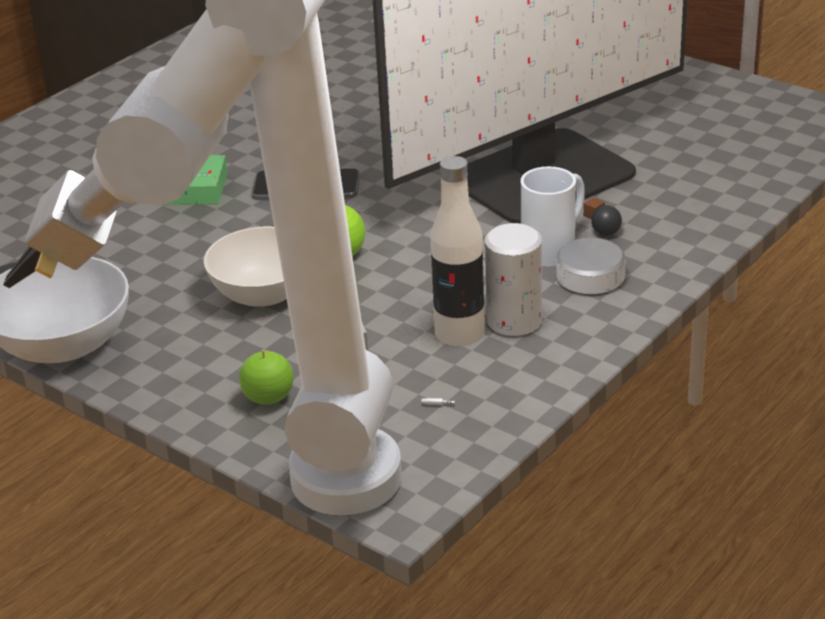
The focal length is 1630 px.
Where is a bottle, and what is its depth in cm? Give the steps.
Pixel: (457, 260)
Endpoints: (430, 252), (482, 250)
Apparent size = sqrt((482 - 430)**2 + (252 - 250)**2) = 52 px
Actual size ~ 5.9 cm
Distance = focal length * actual size / apparent size = 1630 * 5.9 / 52 = 184.9 cm
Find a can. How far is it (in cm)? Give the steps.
Pixel: (513, 279)
Endpoints: (512, 223), (514, 335)
Apparent size = sqrt((514 - 512)**2 + (335 - 223)**2) = 112 px
Actual size ~ 13.3 cm
Distance = focal length * actual size / apparent size = 1630 * 13.3 / 112 = 193.6 cm
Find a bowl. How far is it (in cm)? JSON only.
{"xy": [62, 311], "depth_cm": 201.2}
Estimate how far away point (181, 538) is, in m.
3.01
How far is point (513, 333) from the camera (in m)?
1.93
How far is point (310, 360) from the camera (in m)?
1.61
